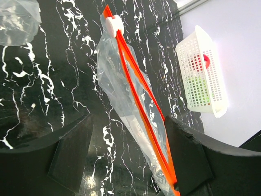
Q1. Quick sanity check: is the white slider seen at x=114, y=23 closer than 0.1 metres to the end effector tips?
A1. Yep.

